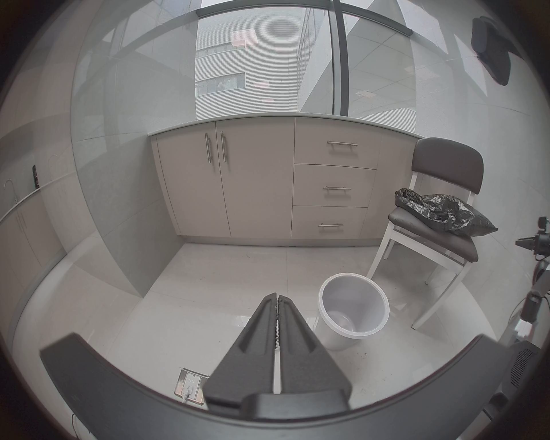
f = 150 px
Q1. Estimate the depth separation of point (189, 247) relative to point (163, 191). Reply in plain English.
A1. Roughly 23 centimetres farther from the camera.

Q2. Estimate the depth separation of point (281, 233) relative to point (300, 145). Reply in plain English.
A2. Roughly 25 centimetres farther from the camera.

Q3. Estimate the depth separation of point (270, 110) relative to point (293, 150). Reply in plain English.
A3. Roughly 35 centimetres farther from the camera.

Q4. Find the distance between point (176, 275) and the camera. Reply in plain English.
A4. It's 75 centimetres away.

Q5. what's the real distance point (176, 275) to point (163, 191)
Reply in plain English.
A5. Roughly 51 centimetres.

